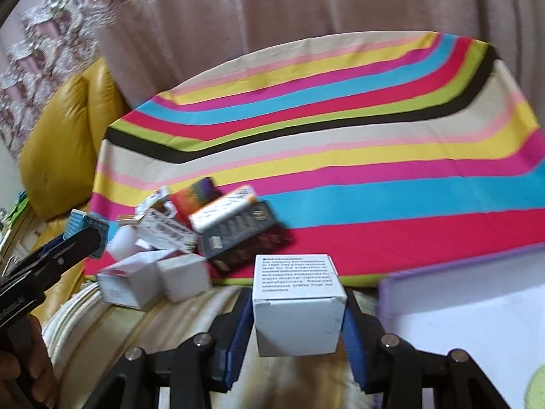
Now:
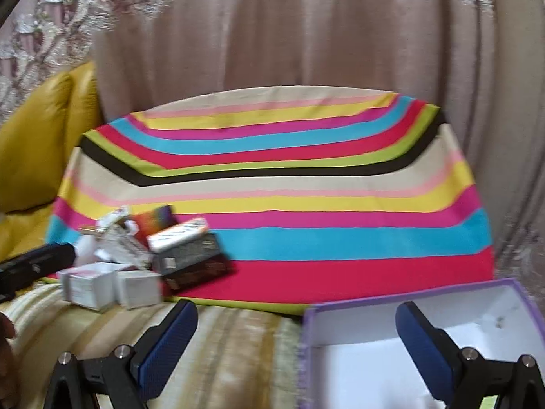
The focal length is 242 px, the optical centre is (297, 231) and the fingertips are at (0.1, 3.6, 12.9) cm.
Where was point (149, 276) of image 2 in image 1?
[195, 261]
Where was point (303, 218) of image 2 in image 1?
[364, 172]
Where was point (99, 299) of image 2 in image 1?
[141, 295]
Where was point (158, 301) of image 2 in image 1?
[207, 288]
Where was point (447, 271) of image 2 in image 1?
[525, 227]
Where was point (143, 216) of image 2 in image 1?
[181, 194]
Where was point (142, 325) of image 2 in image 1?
[192, 319]
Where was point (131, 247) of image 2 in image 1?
[172, 230]
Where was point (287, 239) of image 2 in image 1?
[349, 197]
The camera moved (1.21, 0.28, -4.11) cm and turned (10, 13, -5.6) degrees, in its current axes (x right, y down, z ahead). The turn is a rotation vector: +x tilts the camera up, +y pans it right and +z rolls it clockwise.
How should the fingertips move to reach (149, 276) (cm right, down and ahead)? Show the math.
In image 1: (195, 261)
Lens distortion: too large to triangulate
Depth by eye ≈ 21.7 cm
Right of the camera ≈ -15.5 cm
Down from the camera ≈ 4.7 cm
Offset = (right, down, depth) - fingertips = (-15.5, 4.7, 21.7) - (0.1, 3.6, 12.9) = (-15.6, 1.1, 8.8) cm
Between the fingers? no
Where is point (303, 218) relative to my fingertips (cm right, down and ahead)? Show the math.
In image 1: (364, 172)
Lens distortion: small
With the camera's turn undone = (364, 172) rotated by (-10, -13, 5.6) degrees = (310, 221)
Shift in x = 310 - 303 = 7 px, too small to triangulate
Depth by eye ≈ 36.4 cm
Right of the camera = (x - centre x) · depth / focal length = (303 - 297) · 36.4 / 242 = 0.9 cm
Down from the camera = (y - centre y) · depth / focal length = (218 - 231) · 36.4 / 242 = -2.0 cm
Offset = (right, down, depth) - fingertips = (0.9, -2.0, 36.4) - (0.1, 3.6, 12.9) = (0.8, -5.6, 23.5) cm
Between the fingers? no
